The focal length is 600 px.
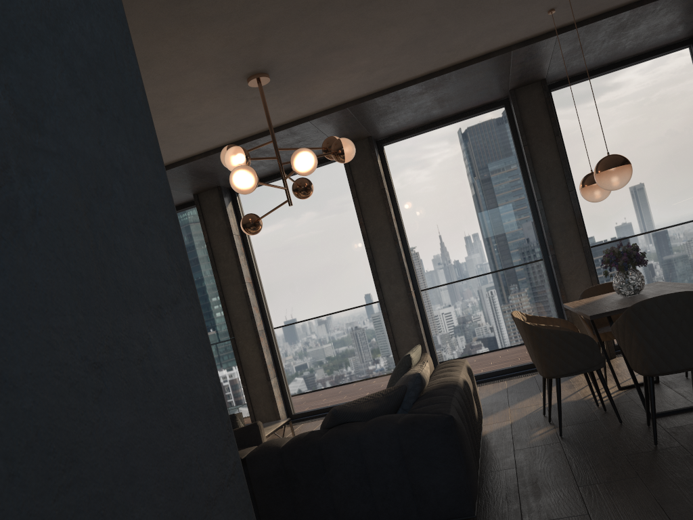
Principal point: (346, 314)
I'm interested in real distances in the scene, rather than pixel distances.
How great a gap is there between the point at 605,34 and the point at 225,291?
4.81m

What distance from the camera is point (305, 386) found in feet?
24.3

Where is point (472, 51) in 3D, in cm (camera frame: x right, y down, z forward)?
(107, -225, 511)

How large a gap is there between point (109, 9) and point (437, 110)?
6.08 meters

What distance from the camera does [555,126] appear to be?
6.24m

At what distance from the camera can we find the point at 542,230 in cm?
655

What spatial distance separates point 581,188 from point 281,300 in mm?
3883

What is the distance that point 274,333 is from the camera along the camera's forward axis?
7.46 m

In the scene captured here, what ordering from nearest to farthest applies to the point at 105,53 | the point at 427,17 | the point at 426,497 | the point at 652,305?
1. the point at 105,53
2. the point at 426,497
3. the point at 652,305
4. the point at 427,17

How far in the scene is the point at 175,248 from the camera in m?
0.74

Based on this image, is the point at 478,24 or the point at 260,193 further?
the point at 260,193

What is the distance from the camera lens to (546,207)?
20.8ft

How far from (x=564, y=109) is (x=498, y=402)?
10.9 ft

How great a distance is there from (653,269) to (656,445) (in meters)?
3.58

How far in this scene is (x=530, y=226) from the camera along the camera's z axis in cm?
665

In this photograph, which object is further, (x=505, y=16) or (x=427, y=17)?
(x=505, y=16)

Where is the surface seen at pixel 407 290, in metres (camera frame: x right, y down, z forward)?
(0.68, -0.28, 6.73)

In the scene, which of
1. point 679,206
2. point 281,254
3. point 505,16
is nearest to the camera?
point 505,16

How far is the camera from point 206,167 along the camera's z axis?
631 cm

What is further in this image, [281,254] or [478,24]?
[281,254]

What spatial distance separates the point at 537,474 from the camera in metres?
3.43

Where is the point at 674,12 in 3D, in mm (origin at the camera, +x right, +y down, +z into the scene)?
(2894, -2667, 5276)

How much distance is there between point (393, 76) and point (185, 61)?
197 cm
